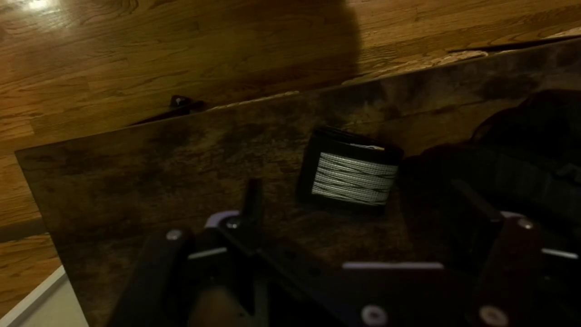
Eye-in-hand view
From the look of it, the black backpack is 33.8 centimeters from the camera.
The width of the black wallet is 11.4 centimeters.
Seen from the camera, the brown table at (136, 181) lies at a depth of 43.0 centimeters.
